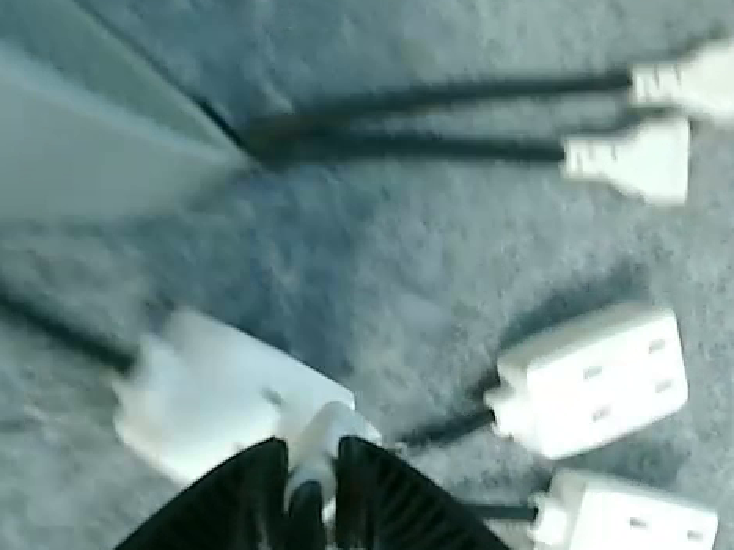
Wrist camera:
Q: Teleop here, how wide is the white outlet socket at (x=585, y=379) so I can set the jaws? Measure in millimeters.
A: about 35 mm
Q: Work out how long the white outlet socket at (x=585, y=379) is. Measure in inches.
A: about 2.2 in
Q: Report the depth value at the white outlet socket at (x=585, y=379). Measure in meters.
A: about 0.189 m
